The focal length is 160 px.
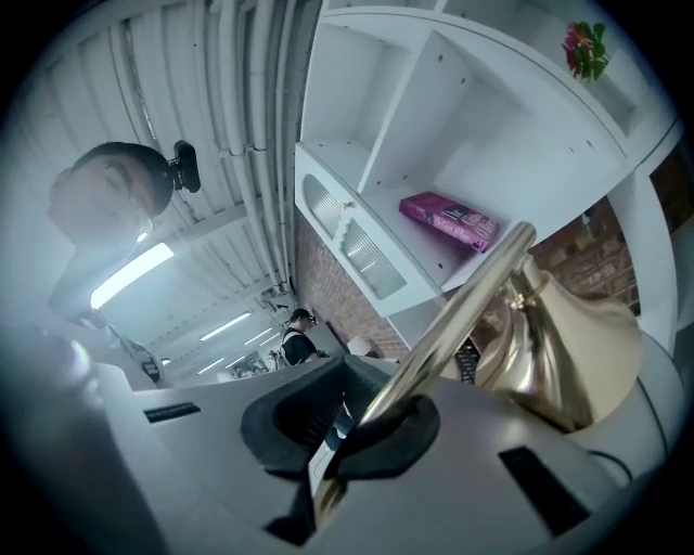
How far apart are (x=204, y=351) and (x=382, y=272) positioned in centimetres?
479.7

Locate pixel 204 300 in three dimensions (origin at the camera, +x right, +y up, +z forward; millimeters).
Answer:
(-2578, -462, 2487)

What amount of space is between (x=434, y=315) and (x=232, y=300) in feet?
11.654

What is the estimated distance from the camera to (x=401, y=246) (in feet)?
1.235

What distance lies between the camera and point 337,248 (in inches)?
24.70

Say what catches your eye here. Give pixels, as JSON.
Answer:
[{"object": "person", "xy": [294, 337]}, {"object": "thin stem", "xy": [455, 315]}, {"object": "shade", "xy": [569, 348]}]

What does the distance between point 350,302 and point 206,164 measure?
1887 millimetres

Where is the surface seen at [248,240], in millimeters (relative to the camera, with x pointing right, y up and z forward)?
(-1369, 519, 2153)

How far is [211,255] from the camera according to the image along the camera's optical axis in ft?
6.160

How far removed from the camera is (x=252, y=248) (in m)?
2.350

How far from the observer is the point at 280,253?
216.4 cm

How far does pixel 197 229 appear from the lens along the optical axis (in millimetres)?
1343

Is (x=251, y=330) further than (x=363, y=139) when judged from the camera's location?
Yes

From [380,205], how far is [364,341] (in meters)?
1.467

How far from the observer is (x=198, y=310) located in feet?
8.458

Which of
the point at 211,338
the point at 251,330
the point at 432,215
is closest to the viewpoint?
the point at 432,215

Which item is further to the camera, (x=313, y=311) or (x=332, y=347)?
(x=313, y=311)

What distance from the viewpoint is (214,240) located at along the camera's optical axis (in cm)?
172.0
